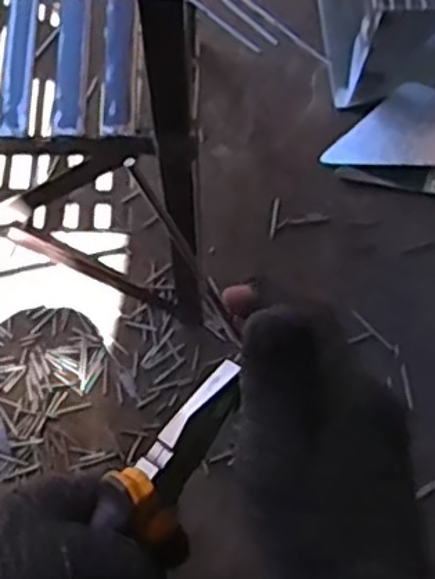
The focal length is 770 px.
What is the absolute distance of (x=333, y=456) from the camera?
311mm

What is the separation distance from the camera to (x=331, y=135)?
3.364 ft

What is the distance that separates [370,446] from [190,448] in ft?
0.267

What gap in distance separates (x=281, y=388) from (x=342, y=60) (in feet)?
2.840

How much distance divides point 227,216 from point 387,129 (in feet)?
0.773

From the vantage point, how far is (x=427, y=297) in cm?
95.0

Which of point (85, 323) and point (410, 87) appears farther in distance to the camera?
point (410, 87)

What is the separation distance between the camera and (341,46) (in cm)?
108.7

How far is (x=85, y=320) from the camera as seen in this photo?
0.907m

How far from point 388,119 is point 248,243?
0.247 meters

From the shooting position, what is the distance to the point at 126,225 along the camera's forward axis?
3.173ft

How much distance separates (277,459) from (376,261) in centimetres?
67.8

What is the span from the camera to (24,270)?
93.3cm

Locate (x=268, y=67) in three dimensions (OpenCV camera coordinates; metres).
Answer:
(0.068, -0.303, 1.063)

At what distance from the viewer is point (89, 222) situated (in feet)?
3.177

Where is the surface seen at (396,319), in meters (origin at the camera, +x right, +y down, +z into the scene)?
(0.211, 0.035, 0.936)

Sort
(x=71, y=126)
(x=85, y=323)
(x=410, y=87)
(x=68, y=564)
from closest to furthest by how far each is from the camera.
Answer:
(x=68, y=564), (x=71, y=126), (x=85, y=323), (x=410, y=87)

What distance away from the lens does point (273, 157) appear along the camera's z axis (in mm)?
1008

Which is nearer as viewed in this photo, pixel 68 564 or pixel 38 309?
pixel 68 564

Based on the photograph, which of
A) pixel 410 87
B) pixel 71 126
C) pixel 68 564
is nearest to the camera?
pixel 68 564

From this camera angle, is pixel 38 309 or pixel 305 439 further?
pixel 38 309

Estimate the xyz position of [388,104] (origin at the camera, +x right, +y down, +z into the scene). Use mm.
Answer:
(219, -238, 1017)

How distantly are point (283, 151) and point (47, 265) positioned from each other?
337mm
